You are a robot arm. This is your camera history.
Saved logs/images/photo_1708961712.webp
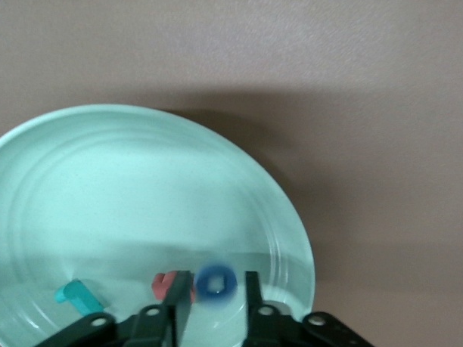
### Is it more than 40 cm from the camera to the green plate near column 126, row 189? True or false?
False

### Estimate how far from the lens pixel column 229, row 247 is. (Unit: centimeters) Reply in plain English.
About 17.3 cm.

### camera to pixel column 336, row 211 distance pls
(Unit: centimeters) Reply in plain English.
It's roughly 16.8 cm from the lens.

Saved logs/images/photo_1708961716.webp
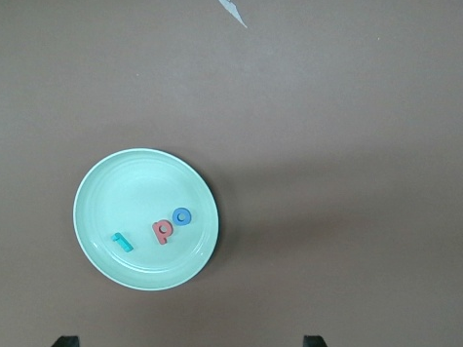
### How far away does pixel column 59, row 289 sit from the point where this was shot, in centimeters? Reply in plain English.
Around 54.8 cm.

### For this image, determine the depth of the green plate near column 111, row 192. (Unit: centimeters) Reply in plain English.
Its depth is about 51.5 cm.

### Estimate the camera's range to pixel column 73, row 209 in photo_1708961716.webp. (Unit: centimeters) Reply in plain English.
Its depth is about 52.6 cm.

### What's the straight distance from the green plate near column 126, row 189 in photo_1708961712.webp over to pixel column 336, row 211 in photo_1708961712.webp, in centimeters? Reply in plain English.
I get 12.0 cm.

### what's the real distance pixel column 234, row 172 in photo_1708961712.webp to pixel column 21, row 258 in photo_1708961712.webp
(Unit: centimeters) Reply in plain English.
That's roughly 14.6 cm.

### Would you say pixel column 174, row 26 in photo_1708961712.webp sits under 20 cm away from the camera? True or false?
True

